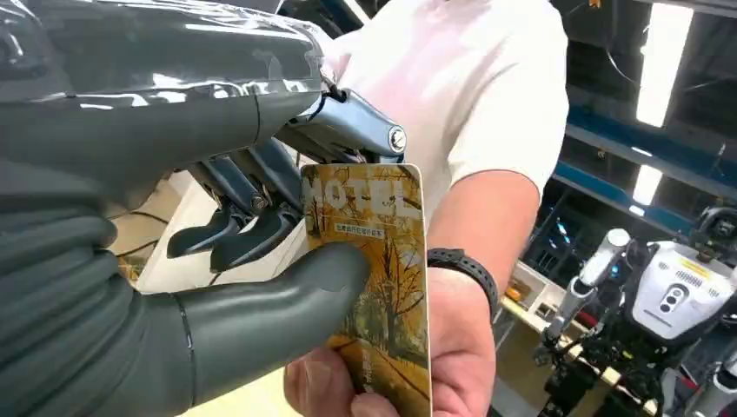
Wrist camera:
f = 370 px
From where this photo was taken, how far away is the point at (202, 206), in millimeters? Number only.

450

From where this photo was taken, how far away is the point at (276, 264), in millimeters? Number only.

585

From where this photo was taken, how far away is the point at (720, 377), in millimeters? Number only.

1392

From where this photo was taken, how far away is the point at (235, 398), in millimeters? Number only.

386

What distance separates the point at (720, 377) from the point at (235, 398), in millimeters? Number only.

1820

